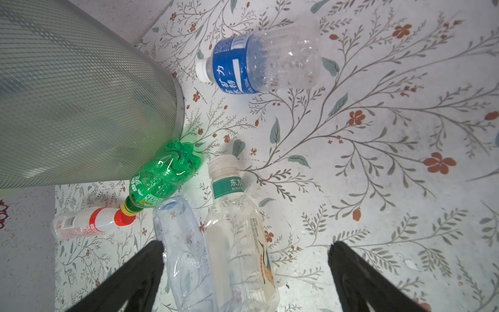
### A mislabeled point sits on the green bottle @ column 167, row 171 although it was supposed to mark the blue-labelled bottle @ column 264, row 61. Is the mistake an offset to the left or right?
left

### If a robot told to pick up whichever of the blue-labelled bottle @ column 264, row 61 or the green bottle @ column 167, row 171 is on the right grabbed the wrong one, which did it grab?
the green bottle

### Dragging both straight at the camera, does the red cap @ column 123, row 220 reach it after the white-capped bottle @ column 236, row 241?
yes

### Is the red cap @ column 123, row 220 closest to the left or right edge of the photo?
left

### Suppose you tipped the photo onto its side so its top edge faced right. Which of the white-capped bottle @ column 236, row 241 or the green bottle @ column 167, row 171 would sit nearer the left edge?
the white-capped bottle

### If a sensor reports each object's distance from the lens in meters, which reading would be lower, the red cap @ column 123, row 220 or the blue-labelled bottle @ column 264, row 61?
the blue-labelled bottle

